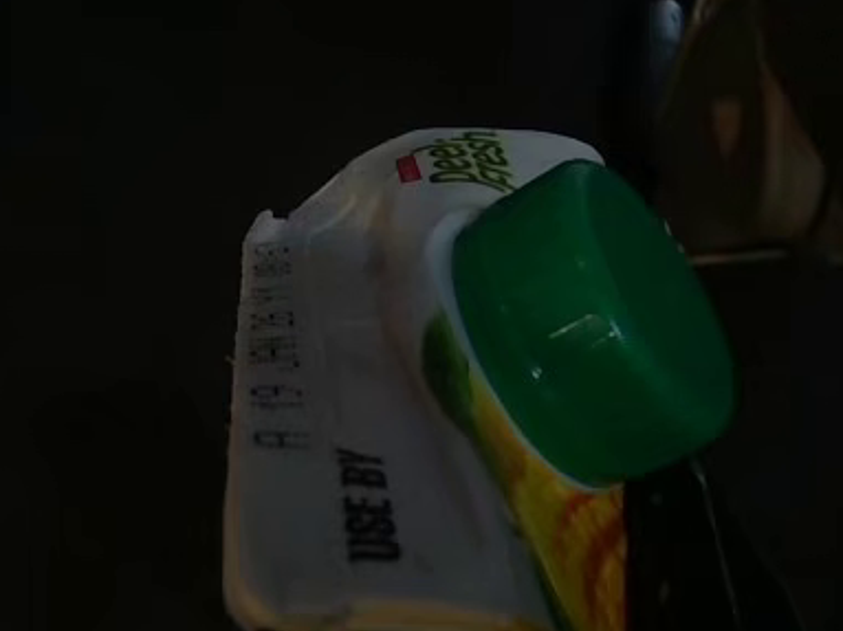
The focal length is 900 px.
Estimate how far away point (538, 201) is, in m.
0.071
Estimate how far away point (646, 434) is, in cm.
6.8
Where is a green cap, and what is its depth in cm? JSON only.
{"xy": [590, 326], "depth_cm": 6.5}
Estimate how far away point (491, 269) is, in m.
0.070
